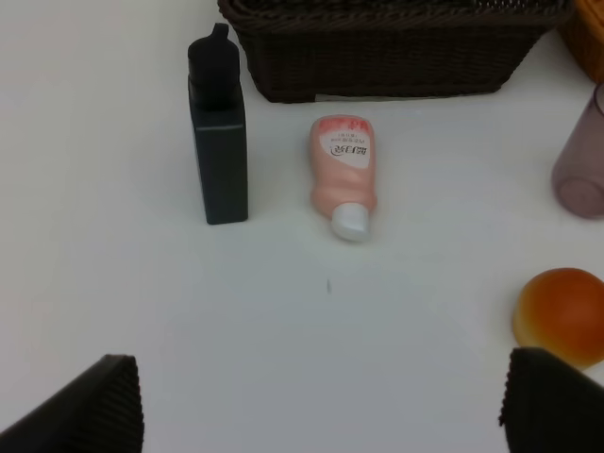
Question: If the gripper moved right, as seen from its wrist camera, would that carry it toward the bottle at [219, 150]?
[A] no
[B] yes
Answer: A

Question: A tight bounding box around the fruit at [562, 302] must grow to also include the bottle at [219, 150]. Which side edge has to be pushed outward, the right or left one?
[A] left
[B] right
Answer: A

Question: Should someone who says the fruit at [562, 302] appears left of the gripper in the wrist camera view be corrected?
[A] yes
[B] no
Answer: A

